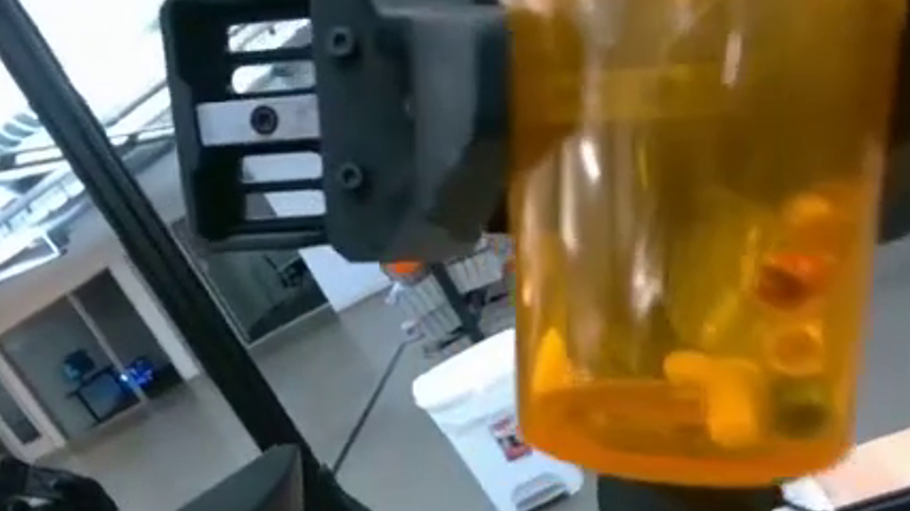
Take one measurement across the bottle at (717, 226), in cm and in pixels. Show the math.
True size ≈ 3.6 cm
Endpoints: (512, 226), (874, 226)
Size in the image = 874 - 512 = 362 px
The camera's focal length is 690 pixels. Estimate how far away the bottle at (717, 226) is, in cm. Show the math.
Depth = focal length · true size / size in the image = 690 · 3.6 / 362 = 6.9 cm
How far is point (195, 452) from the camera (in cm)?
507.4
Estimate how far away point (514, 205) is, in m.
0.08
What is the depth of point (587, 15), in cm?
6.5
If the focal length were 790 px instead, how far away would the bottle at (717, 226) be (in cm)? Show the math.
Depth = focal length · true size / size in the image = 790 · 3.6 / 362 = 7.9 cm
